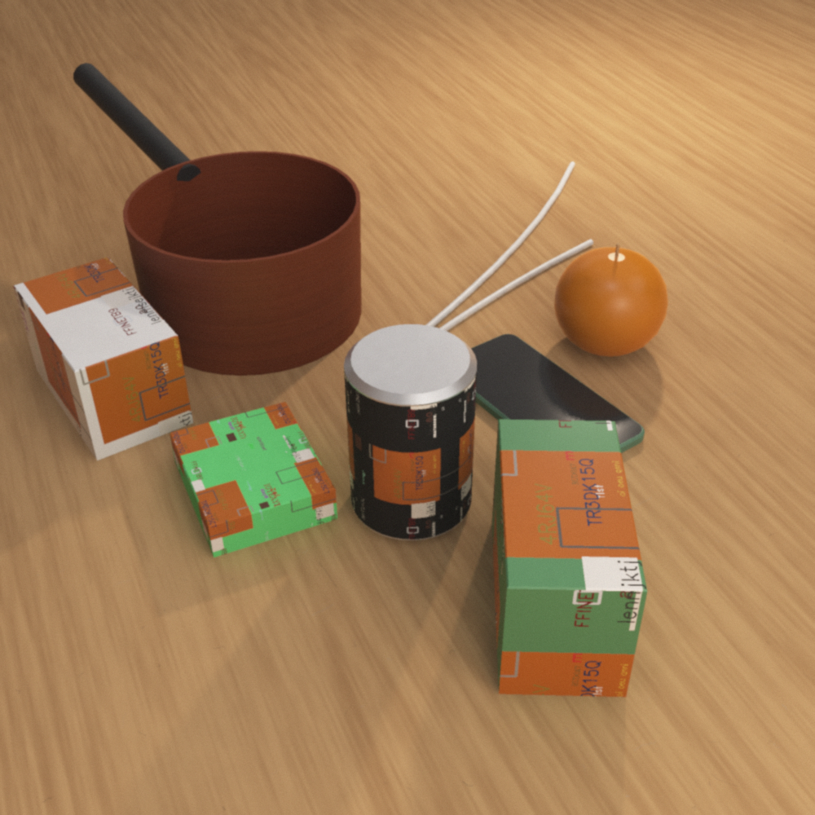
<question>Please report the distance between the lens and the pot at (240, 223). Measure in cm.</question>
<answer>85.4</answer>
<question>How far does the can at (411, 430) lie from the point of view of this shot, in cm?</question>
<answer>56.4</answer>
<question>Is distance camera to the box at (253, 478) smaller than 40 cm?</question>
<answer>No.</answer>
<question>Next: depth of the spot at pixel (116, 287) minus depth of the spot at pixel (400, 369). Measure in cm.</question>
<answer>13.8</answer>
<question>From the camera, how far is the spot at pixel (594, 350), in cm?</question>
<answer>74.4</answer>
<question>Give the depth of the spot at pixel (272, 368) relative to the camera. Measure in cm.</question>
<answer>75.1</answer>
